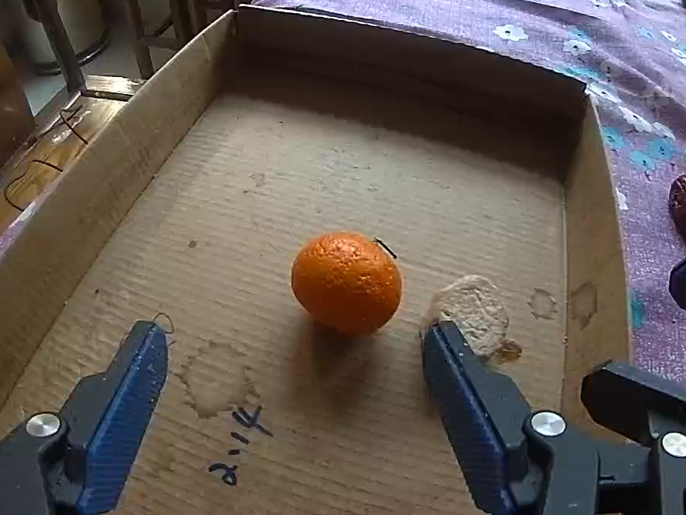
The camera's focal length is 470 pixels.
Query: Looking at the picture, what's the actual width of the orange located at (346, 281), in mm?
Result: 36 millimeters
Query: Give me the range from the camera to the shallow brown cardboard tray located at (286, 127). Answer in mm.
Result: 237 millimeters
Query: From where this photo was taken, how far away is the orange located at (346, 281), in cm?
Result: 14 centimeters
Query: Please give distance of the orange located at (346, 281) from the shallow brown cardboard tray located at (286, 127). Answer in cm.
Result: 11 centimeters
